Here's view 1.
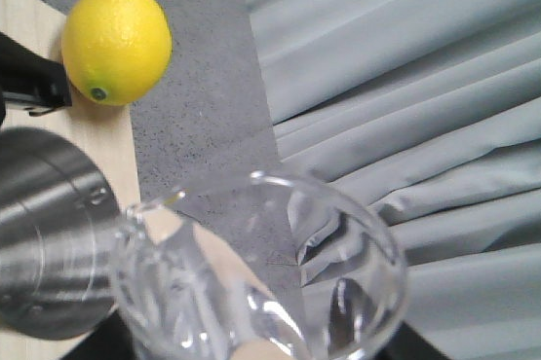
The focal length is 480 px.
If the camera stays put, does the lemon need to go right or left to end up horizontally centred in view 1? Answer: right
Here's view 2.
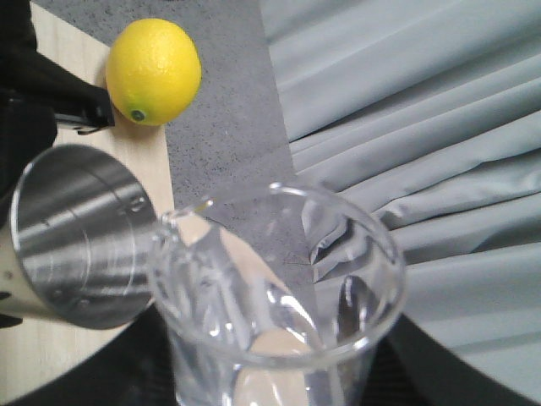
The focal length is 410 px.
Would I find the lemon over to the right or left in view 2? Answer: left
